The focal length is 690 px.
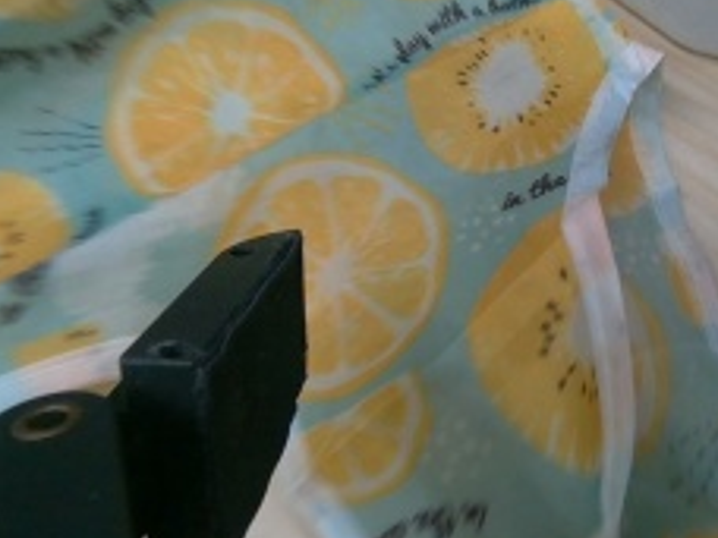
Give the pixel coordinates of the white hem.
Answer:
(596, 262)

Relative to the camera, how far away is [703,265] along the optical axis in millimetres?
144

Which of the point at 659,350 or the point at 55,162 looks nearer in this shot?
the point at 659,350

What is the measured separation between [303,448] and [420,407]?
26mm

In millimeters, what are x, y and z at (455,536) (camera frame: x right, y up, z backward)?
(19, -53, -138)

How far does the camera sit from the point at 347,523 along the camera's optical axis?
0.14 metres

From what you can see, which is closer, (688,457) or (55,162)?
(688,457)

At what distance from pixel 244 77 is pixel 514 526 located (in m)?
0.13

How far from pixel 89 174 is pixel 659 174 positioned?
141 millimetres

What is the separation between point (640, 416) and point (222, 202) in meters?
0.11

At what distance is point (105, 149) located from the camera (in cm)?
18.4

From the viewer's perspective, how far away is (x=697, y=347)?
0.13m

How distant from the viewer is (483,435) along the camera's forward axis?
0.470 ft

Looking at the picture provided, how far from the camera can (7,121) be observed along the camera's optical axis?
18.9 cm

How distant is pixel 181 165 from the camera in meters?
0.18

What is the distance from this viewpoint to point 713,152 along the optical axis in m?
0.15

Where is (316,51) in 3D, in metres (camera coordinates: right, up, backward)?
(-0.011, 0.058, -0.182)
